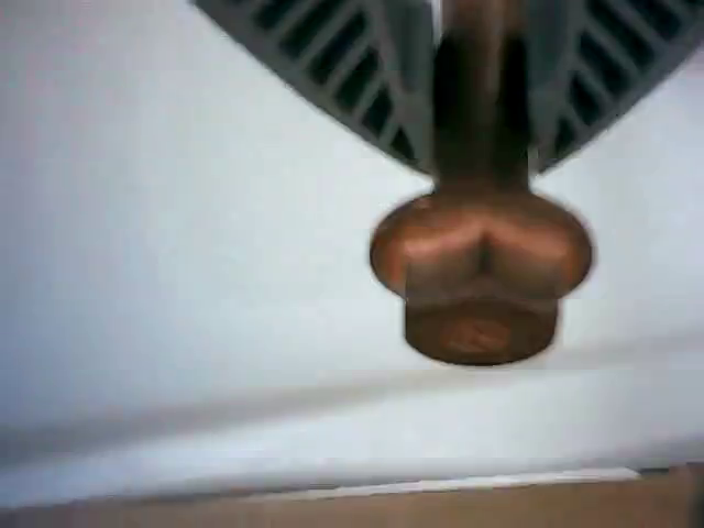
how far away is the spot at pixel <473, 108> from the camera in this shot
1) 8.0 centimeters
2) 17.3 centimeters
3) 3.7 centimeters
1
